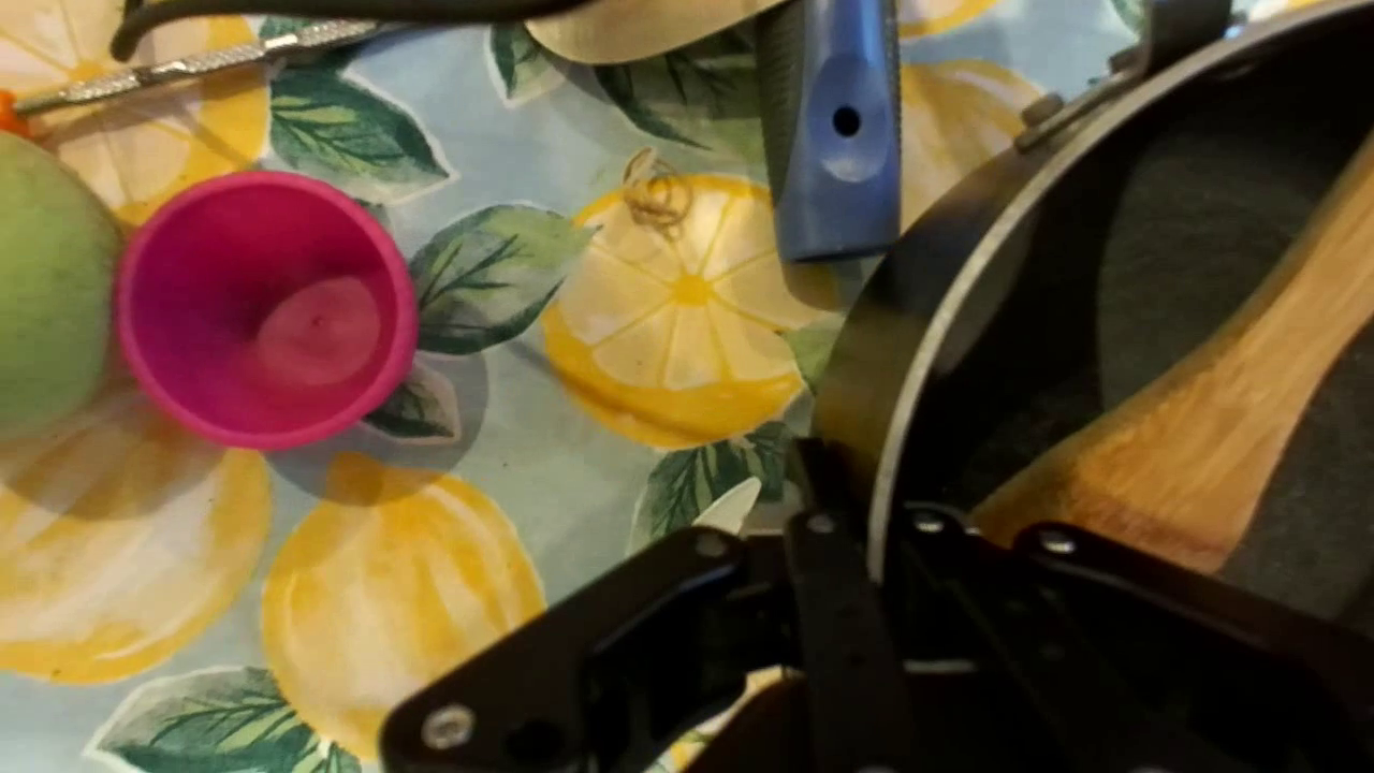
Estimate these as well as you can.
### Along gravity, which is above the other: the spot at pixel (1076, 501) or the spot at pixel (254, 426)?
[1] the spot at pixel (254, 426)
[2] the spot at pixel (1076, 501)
[2]

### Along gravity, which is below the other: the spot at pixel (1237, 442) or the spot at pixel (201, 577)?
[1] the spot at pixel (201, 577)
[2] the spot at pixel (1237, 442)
[1]

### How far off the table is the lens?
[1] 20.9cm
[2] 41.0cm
[1]

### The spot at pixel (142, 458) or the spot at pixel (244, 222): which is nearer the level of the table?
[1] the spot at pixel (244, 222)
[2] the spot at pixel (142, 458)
[2]

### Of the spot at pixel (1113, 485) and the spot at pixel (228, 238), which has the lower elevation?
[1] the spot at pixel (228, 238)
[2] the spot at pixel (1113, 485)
[1]

